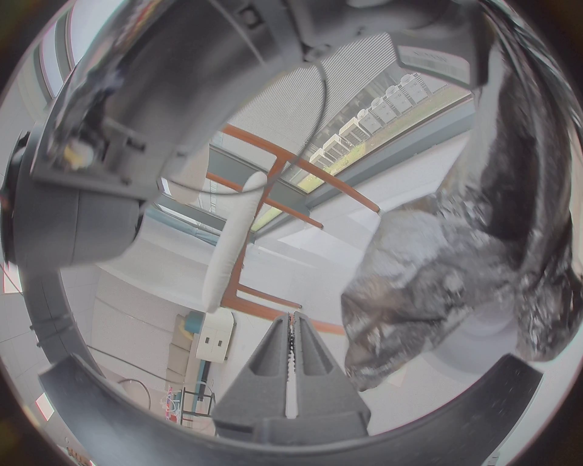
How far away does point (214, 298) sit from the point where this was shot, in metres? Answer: About 0.252 metres.
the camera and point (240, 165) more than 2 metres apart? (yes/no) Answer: No.
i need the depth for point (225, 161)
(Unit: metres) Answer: About 0.861 metres.
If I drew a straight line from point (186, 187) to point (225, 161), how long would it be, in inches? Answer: About 16.9 inches.
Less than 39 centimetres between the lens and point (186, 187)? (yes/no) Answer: No.
